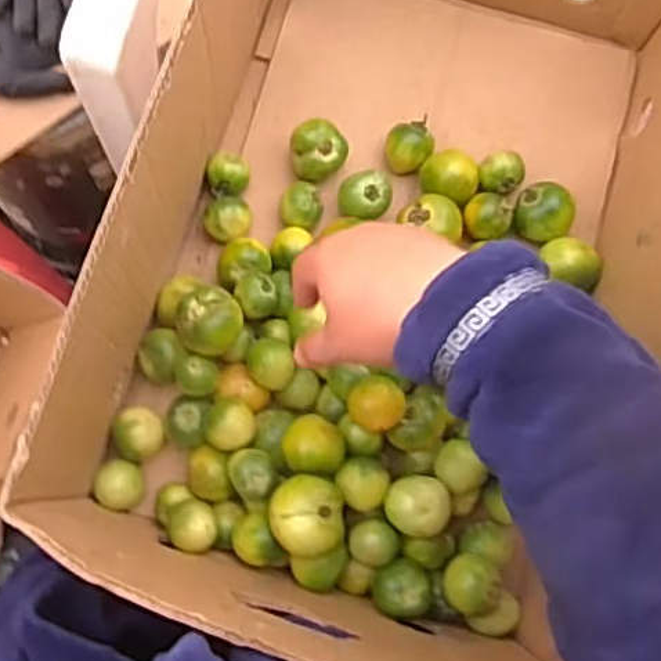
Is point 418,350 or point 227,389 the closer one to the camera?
point 418,350

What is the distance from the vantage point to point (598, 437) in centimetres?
34.5

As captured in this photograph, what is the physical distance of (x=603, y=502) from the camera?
347 mm

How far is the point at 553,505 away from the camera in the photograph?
0.362 metres

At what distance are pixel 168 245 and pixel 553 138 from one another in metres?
0.327

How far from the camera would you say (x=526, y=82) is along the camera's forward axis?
0.665 meters

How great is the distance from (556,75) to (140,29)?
1.128ft

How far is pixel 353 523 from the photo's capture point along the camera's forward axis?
1.780 ft

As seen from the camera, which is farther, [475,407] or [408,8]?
[408,8]

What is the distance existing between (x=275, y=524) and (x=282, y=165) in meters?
0.291

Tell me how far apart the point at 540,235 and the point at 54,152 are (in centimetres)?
50.2

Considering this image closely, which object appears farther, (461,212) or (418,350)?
(461,212)

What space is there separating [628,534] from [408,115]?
41.7 cm

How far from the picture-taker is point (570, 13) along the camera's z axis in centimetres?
67.7

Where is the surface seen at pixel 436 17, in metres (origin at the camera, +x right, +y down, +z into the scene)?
(0.090, -0.270, 0.678)

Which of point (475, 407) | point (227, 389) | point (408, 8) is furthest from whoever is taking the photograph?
point (408, 8)

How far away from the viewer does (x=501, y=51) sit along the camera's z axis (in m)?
0.671

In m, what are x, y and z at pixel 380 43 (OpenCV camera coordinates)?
(0.042, -0.246, 0.673)

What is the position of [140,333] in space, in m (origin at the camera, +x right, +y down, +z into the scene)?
(-0.142, 0.002, 0.579)

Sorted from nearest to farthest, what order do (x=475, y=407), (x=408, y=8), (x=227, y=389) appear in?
(x=475, y=407)
(x=227, y=389)
(x=408, y=8)

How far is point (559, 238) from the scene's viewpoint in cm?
61.5

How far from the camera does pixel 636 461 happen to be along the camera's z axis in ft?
1.116

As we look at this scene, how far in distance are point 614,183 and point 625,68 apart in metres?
0.101
